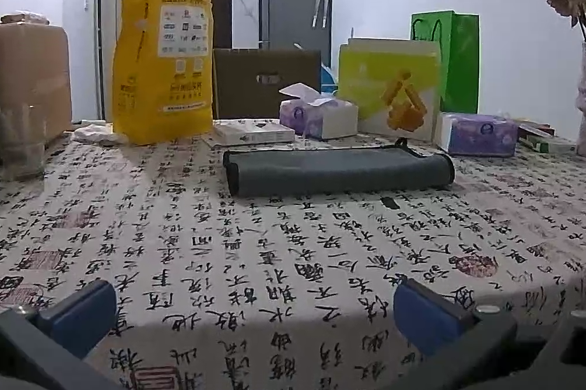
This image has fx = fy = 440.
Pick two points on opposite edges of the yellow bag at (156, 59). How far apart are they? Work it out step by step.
Physical size ≈ 18.6 cm
Edge pixels: (114, 59), (211, 59)
Size in the image = 211 - 114 = 97 px
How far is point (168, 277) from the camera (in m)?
0.330
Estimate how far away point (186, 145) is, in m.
0.771
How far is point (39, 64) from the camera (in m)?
0.686
